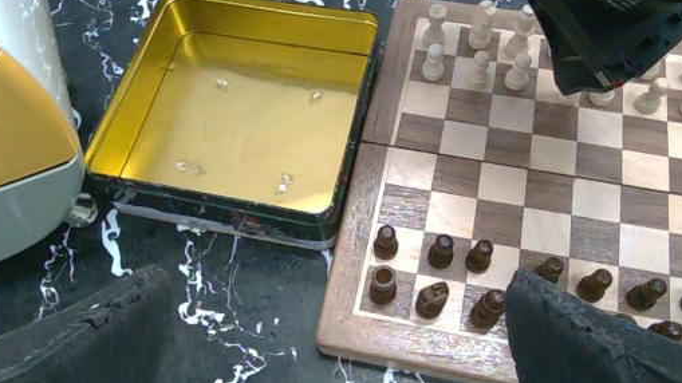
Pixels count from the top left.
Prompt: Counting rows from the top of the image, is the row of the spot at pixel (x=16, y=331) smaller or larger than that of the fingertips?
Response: Larger

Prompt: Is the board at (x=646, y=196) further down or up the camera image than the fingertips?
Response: Up

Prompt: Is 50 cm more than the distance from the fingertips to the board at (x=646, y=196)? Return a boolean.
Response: True

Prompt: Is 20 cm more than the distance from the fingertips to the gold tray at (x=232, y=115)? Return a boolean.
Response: False

